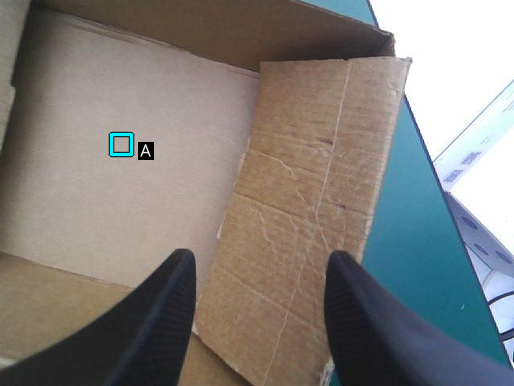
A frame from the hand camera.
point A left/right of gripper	Left.
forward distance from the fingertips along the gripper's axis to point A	18 cm.
